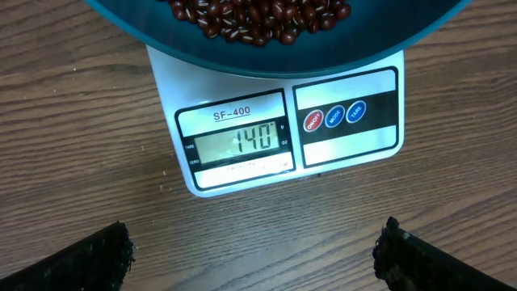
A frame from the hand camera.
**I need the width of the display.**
0.7 inches

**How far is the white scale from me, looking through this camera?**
6.7 inches

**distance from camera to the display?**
6.7 inches

